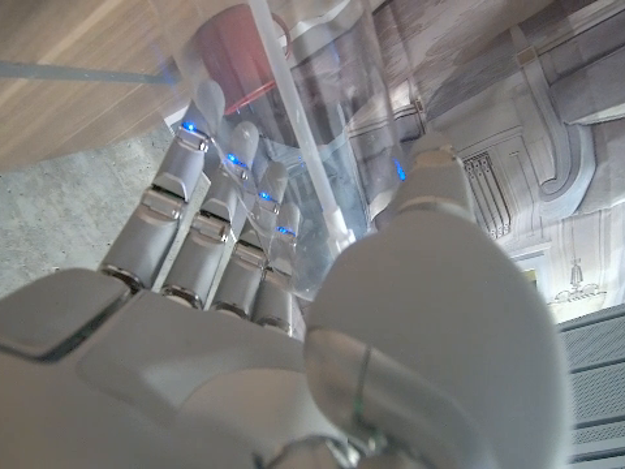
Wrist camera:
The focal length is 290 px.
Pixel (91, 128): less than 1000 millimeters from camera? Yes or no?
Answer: yes
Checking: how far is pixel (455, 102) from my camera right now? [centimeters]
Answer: 67.0 centimeters
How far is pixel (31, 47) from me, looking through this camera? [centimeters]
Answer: 16.8 centimeters
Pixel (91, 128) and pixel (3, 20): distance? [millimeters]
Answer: 298 millimeters
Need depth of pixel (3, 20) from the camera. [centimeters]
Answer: 13.6 centimeters
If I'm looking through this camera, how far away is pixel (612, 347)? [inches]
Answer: 56.5 inches
